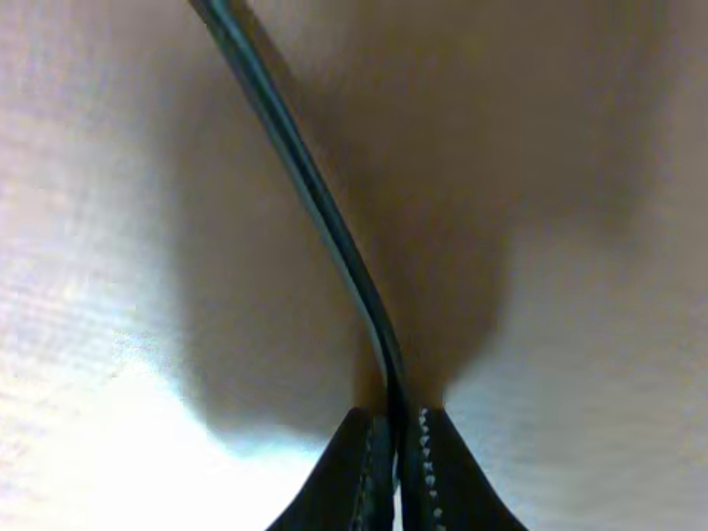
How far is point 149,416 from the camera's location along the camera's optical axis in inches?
3.98

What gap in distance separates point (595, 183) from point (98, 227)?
0.090 metres

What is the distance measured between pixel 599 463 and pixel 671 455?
17 millimetres

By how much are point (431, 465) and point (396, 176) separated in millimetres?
48

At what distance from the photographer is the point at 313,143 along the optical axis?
0.083 meters

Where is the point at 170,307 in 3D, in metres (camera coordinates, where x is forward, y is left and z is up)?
(0.094, 0.034, -0.008)

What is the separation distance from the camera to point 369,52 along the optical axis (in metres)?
0.079

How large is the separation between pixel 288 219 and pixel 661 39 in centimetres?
7.1

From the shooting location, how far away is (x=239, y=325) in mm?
94

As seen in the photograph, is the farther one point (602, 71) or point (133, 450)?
point (133, 450)

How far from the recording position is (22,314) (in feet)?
0.311

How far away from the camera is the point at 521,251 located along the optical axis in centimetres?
8.8

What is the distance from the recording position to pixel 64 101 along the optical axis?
0.083m

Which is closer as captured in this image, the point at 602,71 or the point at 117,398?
the point at 602,71

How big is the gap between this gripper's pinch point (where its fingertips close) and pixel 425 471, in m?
0.021

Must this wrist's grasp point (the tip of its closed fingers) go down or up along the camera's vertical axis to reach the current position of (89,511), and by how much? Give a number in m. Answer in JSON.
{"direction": "down", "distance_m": 0.020}

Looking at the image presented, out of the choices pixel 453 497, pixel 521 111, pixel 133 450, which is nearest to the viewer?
pixel 453 497

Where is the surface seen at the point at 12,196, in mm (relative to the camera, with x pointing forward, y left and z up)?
(88, 59, 12)

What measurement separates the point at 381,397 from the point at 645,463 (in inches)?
2.49

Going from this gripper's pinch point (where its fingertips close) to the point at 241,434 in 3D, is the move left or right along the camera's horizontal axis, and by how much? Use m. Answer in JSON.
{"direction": "left", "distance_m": 0.031}

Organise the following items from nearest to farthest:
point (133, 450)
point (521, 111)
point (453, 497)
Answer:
point (453, 497)
point (521, 111)
point (133, 450)

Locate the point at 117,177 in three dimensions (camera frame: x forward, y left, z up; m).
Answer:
(0.087, 0.041, 0.015)

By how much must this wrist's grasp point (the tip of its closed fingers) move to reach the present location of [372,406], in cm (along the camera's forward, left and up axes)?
(0.4, 0.4, 0.5)

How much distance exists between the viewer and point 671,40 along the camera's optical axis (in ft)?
0.250

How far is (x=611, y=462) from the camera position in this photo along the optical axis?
0.336ft

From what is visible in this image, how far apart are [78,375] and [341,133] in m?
0.070

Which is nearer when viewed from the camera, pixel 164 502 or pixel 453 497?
pixel 453 497
